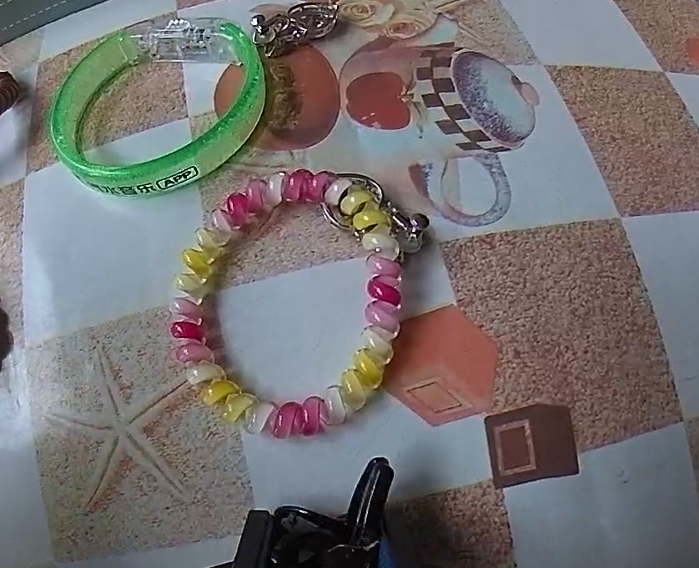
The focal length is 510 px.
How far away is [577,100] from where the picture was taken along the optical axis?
168 mm

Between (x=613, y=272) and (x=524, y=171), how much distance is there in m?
0.042

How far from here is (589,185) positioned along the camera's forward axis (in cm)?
15.5

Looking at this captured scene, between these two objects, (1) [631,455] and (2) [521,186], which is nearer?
(1) [631,455]

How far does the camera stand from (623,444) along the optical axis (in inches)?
4.96

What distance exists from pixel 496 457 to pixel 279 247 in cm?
8.3

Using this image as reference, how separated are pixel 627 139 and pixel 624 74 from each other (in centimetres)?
3.7

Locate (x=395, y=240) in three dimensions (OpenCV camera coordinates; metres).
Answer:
(0.012, -0.011, 0.132)

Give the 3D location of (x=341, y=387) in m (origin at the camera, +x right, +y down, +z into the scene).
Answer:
(-0.002, 0.026, 0.125)

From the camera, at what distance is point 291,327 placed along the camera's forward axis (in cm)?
13.7

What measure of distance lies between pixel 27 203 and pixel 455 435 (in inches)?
6.24

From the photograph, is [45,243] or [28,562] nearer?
[28,562]

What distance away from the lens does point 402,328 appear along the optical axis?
0.137 meters

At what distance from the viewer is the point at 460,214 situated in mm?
149

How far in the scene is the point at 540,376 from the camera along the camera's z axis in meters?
0.133

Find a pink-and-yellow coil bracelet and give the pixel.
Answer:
(288, 304)

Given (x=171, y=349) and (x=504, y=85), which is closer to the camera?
(x=171, y=349)

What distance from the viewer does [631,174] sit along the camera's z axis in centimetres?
15.7
